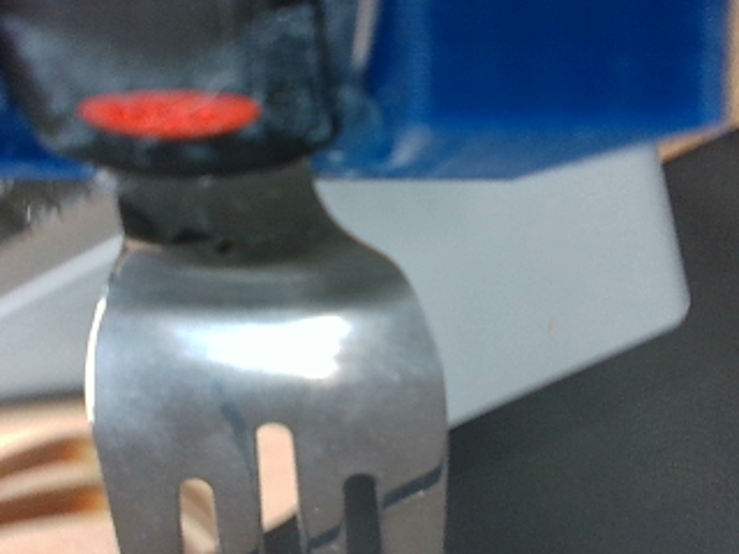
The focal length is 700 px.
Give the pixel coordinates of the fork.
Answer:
[266, 382]

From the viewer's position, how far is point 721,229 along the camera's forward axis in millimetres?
529

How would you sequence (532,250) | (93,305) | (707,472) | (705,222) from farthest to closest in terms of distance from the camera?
1. (705,222)
2. (707,472)
3. (532,250)
4. (93,305)

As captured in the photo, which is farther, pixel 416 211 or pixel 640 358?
pixel 640 358

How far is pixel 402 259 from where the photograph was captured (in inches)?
10.22

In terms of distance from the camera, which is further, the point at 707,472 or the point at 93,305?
the point at 707,472

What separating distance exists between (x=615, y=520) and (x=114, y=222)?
350 millimetres

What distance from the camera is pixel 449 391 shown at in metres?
0.326

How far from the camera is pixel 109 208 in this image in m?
0.235

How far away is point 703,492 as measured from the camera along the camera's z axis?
0.423 metres

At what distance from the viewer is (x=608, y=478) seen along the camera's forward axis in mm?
452

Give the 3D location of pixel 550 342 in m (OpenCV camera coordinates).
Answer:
(0.076, 0.031, 0.317)

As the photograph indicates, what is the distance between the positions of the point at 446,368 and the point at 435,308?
42 mm

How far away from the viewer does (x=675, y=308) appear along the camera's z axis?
32.1cm

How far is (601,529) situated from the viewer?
43.5cm

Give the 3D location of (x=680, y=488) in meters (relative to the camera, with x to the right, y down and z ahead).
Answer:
(0.181, 0.130, 0.430)

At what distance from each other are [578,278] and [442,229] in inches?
2.84
